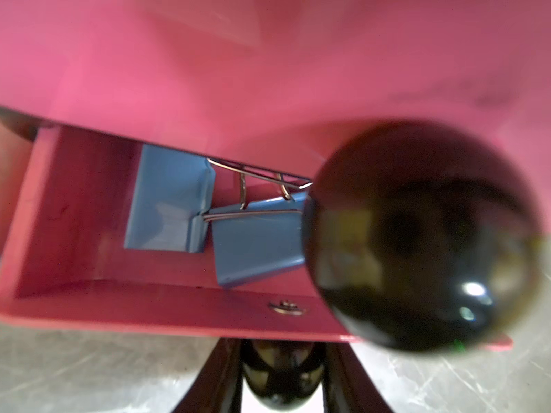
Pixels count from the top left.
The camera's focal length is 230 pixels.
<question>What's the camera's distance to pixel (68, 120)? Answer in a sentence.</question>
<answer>Looking through the camera, pixel (68, 120) is about 5.7 cm away.</answer>
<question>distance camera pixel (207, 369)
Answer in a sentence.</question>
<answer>The image puts pixel (207, 369) at a depth of 7.1 cm.</answer>
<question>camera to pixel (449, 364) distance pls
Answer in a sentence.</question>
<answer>The range from the camera to pixel (449, 364) is 13.6 cm.</answer>
